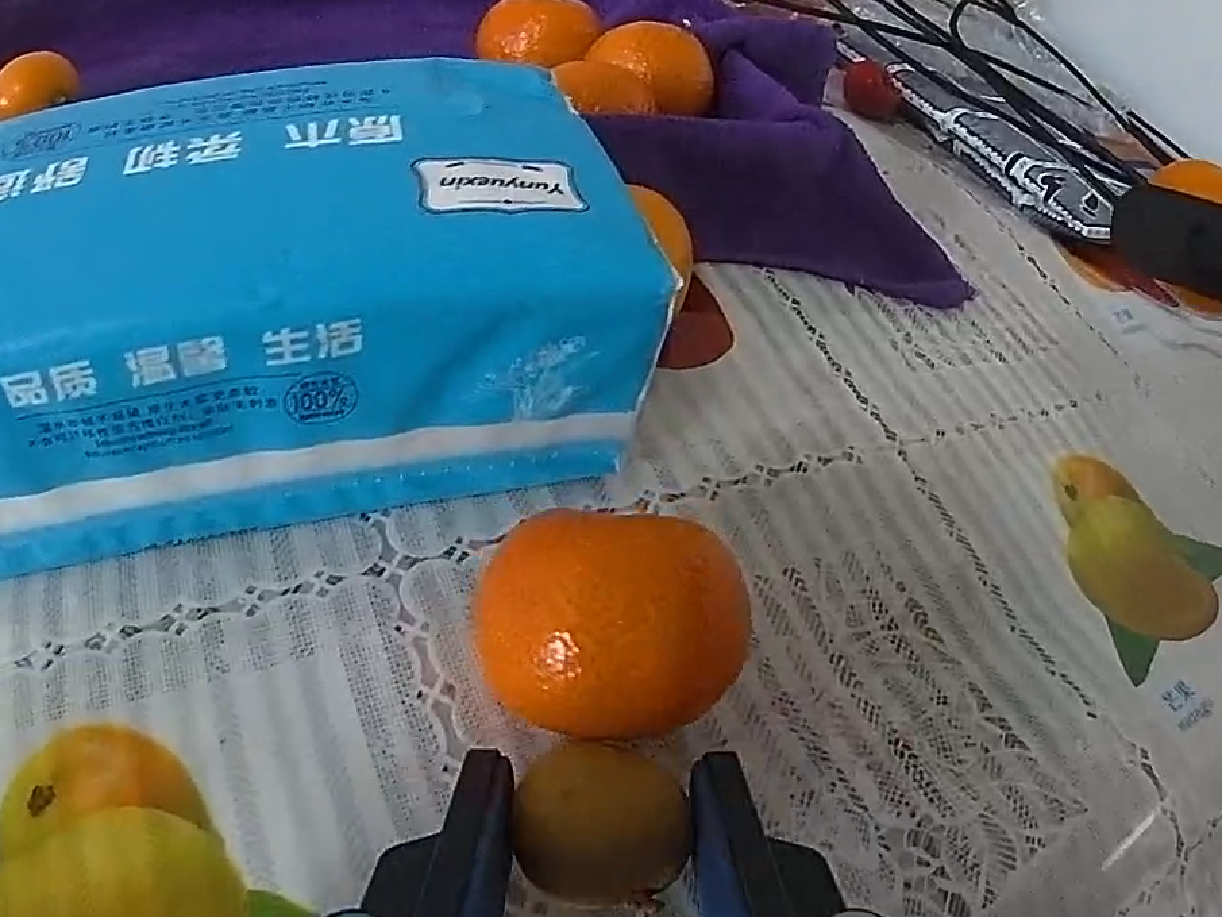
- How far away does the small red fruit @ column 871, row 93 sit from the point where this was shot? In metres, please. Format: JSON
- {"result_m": 0.311}
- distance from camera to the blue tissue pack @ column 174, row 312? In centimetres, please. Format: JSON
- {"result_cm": 10.1}
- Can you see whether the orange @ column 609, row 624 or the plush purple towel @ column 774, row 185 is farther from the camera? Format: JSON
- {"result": "plush purple towel"}
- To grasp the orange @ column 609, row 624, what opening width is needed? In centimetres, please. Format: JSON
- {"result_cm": 4.0}
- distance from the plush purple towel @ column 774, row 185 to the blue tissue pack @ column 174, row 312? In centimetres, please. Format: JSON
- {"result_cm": 16.7}
